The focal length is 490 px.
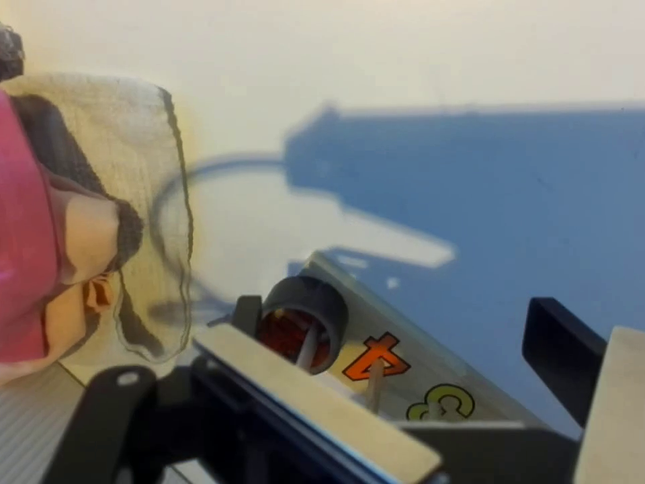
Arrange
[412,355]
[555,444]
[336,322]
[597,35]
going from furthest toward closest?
[412,355] > [336,322] > [597,35] > [555,444]

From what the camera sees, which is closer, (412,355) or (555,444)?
(555,444)

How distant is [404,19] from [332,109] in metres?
0.048

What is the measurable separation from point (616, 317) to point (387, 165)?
0.434 ft

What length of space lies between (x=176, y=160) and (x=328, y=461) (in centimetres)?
20.4

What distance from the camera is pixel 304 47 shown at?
22.0 centimetres

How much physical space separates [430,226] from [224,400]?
0.166 metres

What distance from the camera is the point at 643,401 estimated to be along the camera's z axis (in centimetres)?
9.4

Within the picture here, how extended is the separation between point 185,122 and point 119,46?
47 mm

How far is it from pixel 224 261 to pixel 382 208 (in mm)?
95

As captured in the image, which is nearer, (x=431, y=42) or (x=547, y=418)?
(x=431, y=42)

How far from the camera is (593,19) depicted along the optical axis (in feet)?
0.638

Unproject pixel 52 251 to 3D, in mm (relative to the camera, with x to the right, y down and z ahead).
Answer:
(-128, 4, 229)

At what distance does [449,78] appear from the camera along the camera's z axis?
213 millimetres

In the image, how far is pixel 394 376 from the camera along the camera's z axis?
27.8 cm

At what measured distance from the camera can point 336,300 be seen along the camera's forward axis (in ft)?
0.827

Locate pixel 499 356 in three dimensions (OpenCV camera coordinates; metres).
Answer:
(0.094, 0.061, 0.266)

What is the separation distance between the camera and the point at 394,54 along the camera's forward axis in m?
0.214

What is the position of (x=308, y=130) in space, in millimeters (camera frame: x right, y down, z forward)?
(-7, -53, 236)

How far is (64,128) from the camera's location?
255 mm

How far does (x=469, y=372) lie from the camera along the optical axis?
270 mm

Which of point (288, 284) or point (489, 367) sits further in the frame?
point (489, 367)

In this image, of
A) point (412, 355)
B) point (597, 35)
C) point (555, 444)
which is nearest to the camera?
point (555, 444)
